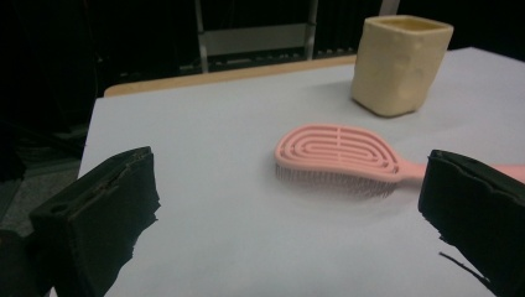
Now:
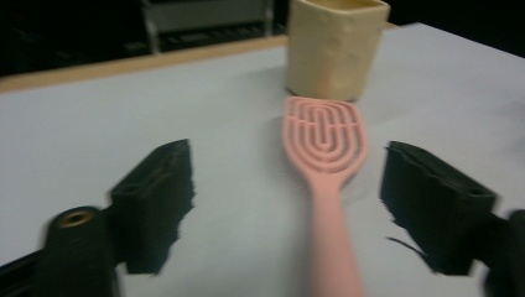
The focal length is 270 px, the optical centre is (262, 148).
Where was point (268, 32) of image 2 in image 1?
[310, 57]
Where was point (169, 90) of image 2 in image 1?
[249, 98]
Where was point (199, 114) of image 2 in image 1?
[279, 117]
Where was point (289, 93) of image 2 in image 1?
[354, 103]
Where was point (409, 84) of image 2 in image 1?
[466, 100]
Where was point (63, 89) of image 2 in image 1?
[163, 94]
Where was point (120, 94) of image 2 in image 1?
[210, 99]
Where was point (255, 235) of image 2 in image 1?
[344, 210]
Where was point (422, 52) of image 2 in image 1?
[477, 73]
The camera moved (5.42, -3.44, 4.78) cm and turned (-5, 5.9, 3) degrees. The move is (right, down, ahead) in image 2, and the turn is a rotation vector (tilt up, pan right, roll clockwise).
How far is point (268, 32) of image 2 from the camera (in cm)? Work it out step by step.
Match in image 1: (310, 57)
Lens distortion: small
Without the rotation = (310, 57) rotated by (5, -5.9, -3) degrees = (277, 29)
Disparity in x = 277 − 268 = 9 px, too small to triangulate
Estimated depth ≈ 180.8 cm
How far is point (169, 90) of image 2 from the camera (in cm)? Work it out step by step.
Match in image 1: (249, 98)
Lens distortion: small
Without the rotation = (249, 98) rotated by (5, -5.9, -3) degrees = (217, 74)
Disparity in x = 217 − 169 = 48 px
Pixels from centre = 217 − 262 = -45 px
Depth = (focal length × move right − pixels from centre × move ahead) / disparity = (270 × 5.42 − (-45) × 4.78) / 48 = (1463.4 − (-215.1)) / 48 = 1678.5 / 48 = 35.0 cm
